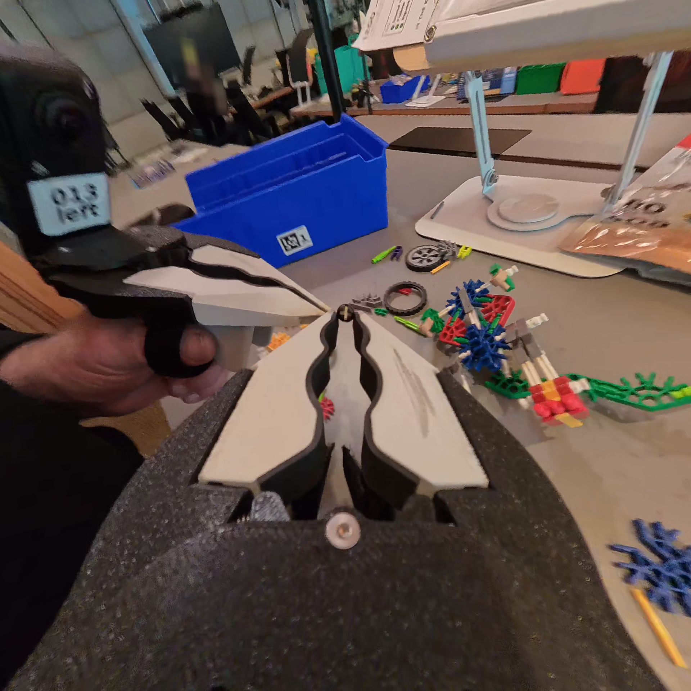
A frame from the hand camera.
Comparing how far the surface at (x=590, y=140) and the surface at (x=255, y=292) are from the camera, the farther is the surface at (x=590, y=140).
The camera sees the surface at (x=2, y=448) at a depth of 15.8 centimeters.
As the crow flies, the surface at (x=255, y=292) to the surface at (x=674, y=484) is 25.2 centimeters.
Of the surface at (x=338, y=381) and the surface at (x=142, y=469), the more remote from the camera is the surface at (x=338, y=381).
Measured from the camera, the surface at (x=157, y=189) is 145.9 centimeters away.
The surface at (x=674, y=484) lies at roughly 16.2 centimeters from the camera.
